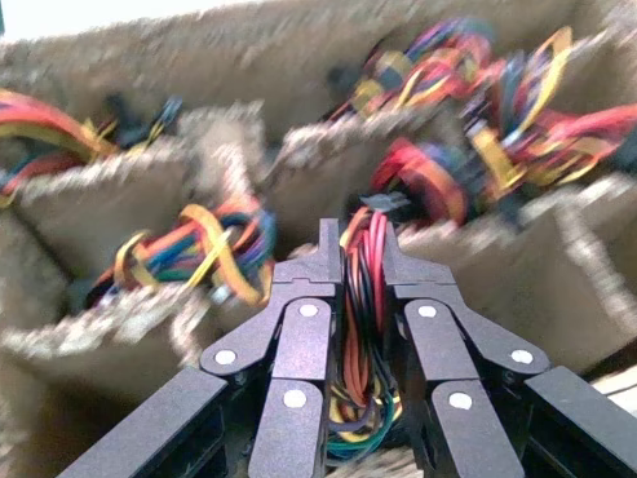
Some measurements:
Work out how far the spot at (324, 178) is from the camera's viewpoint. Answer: Around 31.8 cm
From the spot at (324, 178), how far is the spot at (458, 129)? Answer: Around 7.7 cm
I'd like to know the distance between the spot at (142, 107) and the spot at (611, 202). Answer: Around 26.5 cm
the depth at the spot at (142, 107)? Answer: Around 32.4 cm
